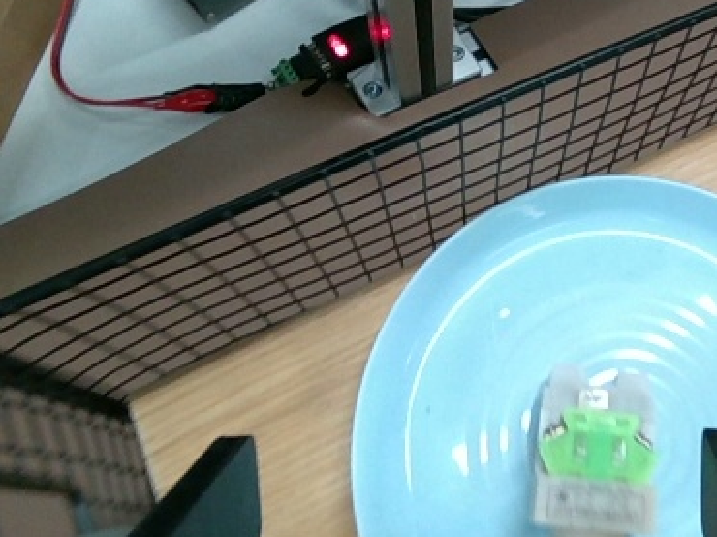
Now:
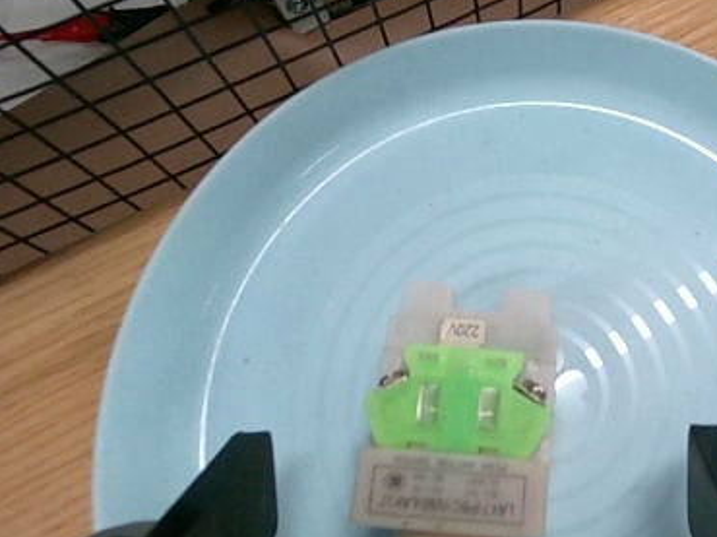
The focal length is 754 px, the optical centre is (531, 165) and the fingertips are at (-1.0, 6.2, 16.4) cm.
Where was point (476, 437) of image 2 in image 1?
[612, 470]
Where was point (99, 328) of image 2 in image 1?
[318, 382]
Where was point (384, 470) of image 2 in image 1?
[555, 489]
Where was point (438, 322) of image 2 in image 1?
[577, 392]
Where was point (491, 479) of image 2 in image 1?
[622, 497]
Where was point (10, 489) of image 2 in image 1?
[269, 494]
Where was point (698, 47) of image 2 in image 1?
out of view
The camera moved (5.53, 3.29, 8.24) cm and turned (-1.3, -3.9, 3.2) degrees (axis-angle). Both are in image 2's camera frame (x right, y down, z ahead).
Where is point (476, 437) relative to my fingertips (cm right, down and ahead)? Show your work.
In image 1: (612, 470)
Lens distortion: small
Without the rotation = (612, 470) rotated by (1.3, 3.9, -3.2) degrees = (680, 447)
Shift in x = 680 - 476 = 204 px
Pixels from centre = 680 - 531 = 149 px
Depth = (focal length * move right - pixels from centre * move ahead) / shift = (754 * 5.53 - 149 * 8.24) / 204 = (4169.62 - 1227.76) / 204 = 2941.86 / 204 = 14.4 cm
Right of the camera = (x - centre x) * depth / focal length = (476 - 531) * 14.4 / 754 = -1.1 cm
Down from the camera = (y - centre y) * depth / focal length = (437 - 165) * 14.4 / 754 = 5.2 cm
From the fingertips = (right, down, depth) - fingertips = (-1.1, 5.2, 14.4) - (-1.0, 6.2, 16.4) = (-0.1, -1.0, -2.0) cm
If I closed now, would that point be between the fingertips? maybe
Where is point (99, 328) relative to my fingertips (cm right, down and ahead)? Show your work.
In image 1: (318, 382)
Lens distortion: small
Without the rotation = (318, 382) rotated by (1.3, 3.9, -3.2) degrees = (385, 370)
Shift in x = 385 - 99 = 286 px
Pixels from centre = 385 - 531 = -146 px
Depth = (focal length * move right - pixels from centre * move ahead) / shift = (754 * 5.53 - (-146) * 8.24) / 286 = (4169.62 - (-1203.04)) / 286 = 5372.66 / 286 = 18.8 cm
Right of the camera = (x - centre x) * depth / focal length = (99 - 531) * 18.8 / 754 = -10.8 cm
Down from the camera = (y - centre y) * depth / focal length = (328 - 165) * 18.8 / 754 = 4.1 cm
From the fingertips = (right, down, depth) - fingertips = (-10.8, 4.1, 18.8) - (-1.0, 6.2, 16.4) = (-9.8, -2.1, 2.4) cm
If I closed now, would that point be between the fingertips? no
